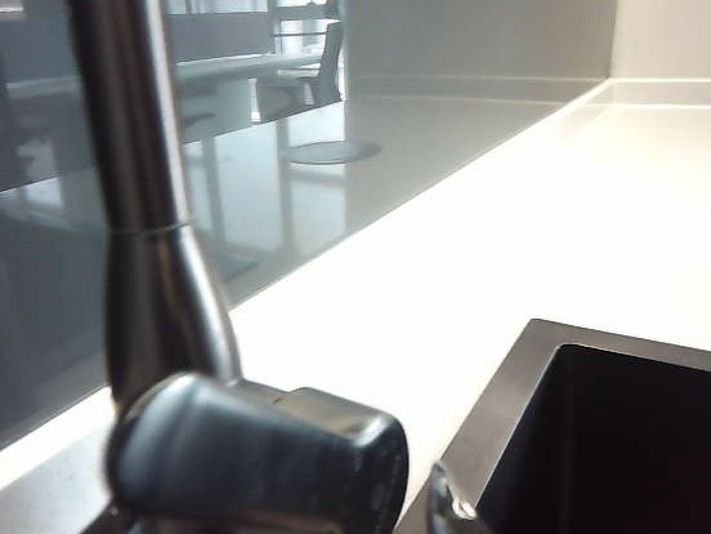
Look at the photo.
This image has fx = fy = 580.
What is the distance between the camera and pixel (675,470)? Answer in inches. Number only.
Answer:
13.9
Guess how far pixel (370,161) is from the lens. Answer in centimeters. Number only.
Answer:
44.5
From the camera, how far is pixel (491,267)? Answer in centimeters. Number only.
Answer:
49.4
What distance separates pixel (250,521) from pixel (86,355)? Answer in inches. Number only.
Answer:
6.4
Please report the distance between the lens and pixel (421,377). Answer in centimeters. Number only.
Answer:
34.7
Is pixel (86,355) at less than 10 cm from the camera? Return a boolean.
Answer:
false
